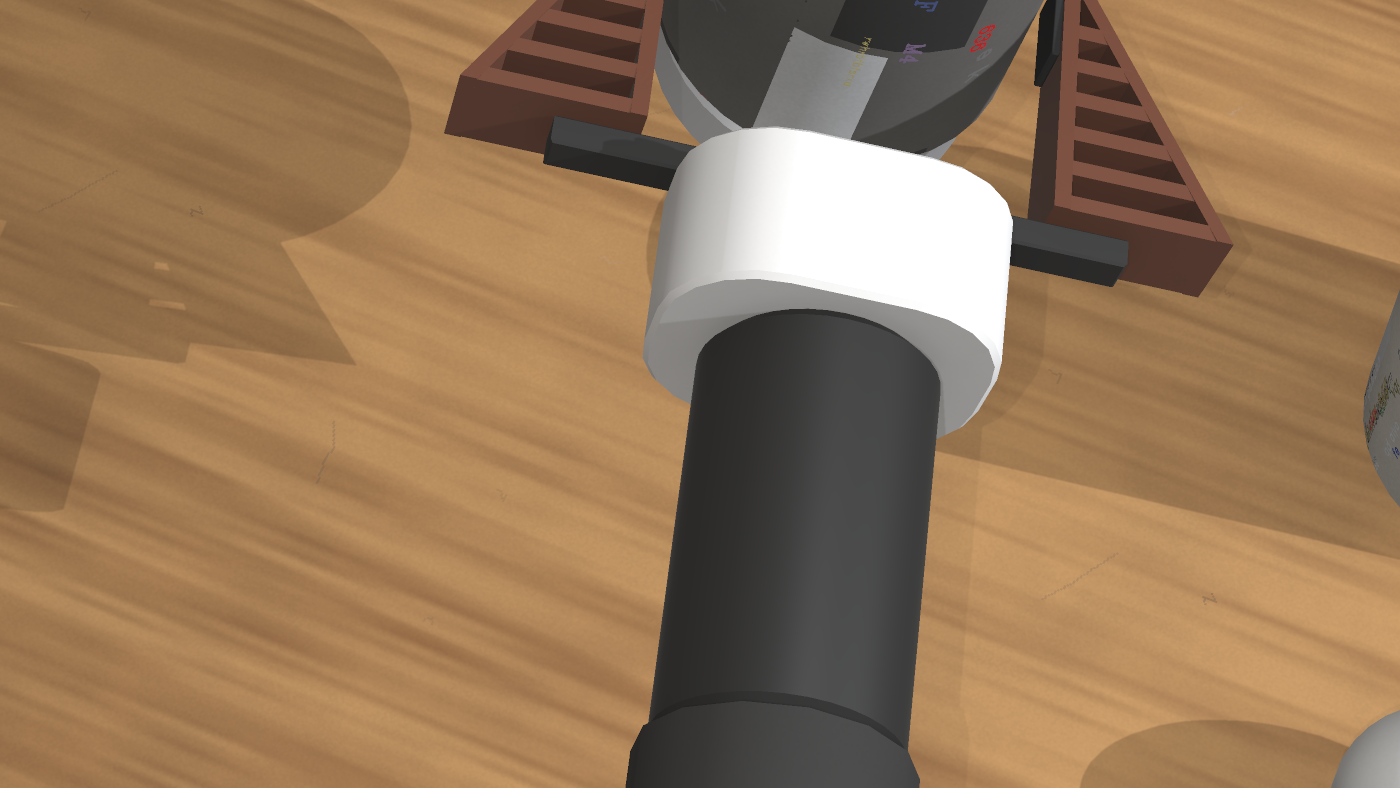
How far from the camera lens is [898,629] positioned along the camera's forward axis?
579mm

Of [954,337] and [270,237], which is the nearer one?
[954,337]

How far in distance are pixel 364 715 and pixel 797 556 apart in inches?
7.09

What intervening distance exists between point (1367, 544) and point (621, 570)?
16.2 cm

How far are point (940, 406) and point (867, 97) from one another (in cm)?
6.7

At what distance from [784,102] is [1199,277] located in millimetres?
86

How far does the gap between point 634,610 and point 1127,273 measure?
0.480 ft

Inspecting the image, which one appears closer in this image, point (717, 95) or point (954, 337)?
point (954, 337)

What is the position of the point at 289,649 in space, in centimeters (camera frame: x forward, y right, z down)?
(73.4, -8.8, 5.4)

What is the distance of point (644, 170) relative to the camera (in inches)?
24.77

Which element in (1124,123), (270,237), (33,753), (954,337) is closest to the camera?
(954,337)

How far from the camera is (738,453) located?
0.588 m

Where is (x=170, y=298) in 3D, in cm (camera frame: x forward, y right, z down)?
(77.6, -11.9, -2.2)

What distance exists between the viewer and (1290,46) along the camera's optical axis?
0.811 metres

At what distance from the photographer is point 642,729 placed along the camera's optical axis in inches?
22.49

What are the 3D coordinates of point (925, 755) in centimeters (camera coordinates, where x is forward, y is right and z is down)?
(72.3, 4.7, 7.6)

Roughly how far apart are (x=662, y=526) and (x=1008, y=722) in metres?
0.087

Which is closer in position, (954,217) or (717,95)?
(954,217)

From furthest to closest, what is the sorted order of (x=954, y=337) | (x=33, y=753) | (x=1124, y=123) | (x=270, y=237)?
(x=270, y=237) > (x=33, y=753) > (x=1124, y=123) > (x=954, y=337)

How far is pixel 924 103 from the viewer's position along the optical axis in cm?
66.1

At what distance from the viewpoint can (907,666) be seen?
580mm

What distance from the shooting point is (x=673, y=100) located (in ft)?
2.274

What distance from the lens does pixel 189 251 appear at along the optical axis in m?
0.782
